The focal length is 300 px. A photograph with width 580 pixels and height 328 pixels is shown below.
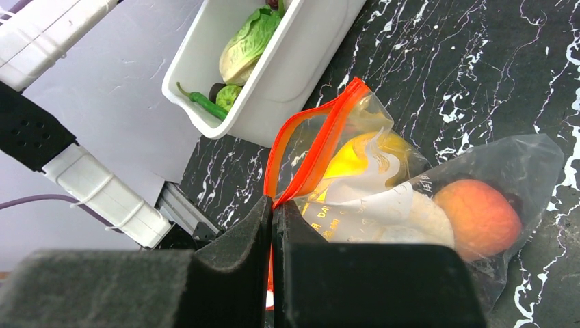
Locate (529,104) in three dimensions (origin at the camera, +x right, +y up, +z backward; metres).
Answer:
(0.265, 0.070, -0.325)

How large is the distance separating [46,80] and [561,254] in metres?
0.83

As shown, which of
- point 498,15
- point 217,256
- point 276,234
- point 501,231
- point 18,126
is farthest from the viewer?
point 498,15

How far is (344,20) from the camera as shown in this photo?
492mm

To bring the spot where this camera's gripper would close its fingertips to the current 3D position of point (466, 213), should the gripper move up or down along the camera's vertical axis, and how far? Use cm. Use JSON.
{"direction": "down", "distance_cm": 2.5}

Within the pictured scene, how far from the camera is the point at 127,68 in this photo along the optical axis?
0.66 m

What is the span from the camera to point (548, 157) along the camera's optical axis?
30.0 cm

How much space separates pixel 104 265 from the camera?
0.108 feet

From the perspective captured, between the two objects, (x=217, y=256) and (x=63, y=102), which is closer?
(x=217, y=256)

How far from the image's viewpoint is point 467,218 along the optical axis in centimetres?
26.9

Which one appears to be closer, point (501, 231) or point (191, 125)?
point (501, 231)

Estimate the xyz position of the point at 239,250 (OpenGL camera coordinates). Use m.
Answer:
(-0.014, -0.023, -0.081)

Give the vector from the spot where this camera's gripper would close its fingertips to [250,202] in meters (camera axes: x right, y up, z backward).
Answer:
(-0.068, -0.052, -0.426)

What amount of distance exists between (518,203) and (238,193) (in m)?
0.46

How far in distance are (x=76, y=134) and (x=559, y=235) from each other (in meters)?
0.82

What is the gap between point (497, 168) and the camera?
31.1cm

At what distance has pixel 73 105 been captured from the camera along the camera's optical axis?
61.8cm

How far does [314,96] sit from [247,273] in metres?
0.50

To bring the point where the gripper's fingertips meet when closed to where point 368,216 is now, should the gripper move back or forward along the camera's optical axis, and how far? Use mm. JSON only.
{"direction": "forward", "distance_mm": 34}

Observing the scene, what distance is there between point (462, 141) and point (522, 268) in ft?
0.49

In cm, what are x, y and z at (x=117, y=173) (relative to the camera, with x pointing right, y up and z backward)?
(-42.2, -1.5, -72.1)

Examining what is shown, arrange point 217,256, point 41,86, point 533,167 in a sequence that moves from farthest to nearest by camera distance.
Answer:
point 41,86
point 533,167
point 217,256

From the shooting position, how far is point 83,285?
0.03 m

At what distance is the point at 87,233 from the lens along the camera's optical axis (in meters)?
0.72

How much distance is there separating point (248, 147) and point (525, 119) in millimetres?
461

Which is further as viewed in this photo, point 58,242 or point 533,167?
point 58,242

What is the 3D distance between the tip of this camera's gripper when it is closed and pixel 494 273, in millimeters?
274
